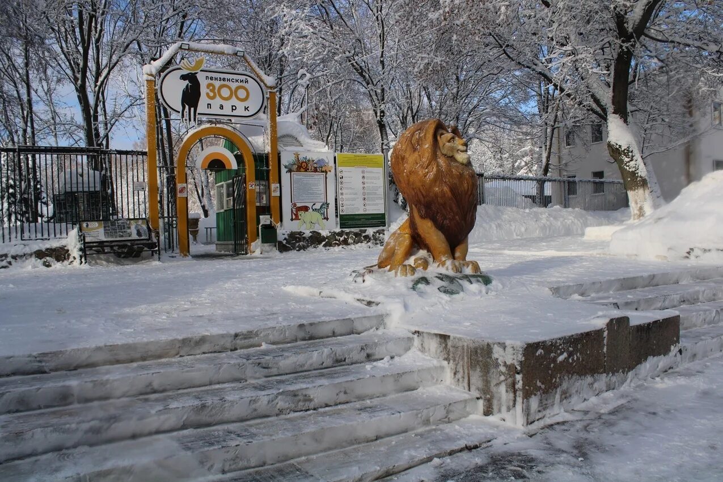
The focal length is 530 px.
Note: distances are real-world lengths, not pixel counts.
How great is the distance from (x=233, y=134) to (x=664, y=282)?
9.99 m

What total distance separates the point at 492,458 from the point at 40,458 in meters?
2.37

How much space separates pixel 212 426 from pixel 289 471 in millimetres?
572

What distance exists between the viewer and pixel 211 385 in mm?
3418

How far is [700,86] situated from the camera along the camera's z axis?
47.9 feet

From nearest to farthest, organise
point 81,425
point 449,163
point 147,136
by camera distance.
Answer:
point 81,425 → point 449,163 → point 147,136

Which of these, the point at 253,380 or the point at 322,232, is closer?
the point at 253,380

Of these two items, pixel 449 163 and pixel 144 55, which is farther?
pixel 144 55

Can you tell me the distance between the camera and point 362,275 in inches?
231

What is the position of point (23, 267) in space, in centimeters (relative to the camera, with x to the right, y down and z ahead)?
(-649, 51, 1024)

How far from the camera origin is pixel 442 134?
5527mm

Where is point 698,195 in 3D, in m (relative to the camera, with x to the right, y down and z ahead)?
(6.32, -0.85, 9.99)

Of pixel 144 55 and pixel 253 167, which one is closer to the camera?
pixel 253 167

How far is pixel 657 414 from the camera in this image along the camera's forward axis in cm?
367

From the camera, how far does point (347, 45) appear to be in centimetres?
1812

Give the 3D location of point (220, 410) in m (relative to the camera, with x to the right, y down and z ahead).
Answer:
(-0.82, 0.99, 3.11)

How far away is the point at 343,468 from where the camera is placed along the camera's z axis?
9.35 feet

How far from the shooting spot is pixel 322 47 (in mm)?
17953

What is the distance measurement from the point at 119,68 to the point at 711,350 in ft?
74.6

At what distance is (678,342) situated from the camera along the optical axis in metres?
4.76

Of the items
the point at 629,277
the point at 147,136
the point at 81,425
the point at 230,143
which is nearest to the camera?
the point at 81,425

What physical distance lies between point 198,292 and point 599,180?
21876 mm

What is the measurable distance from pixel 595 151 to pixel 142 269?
87.8 ft
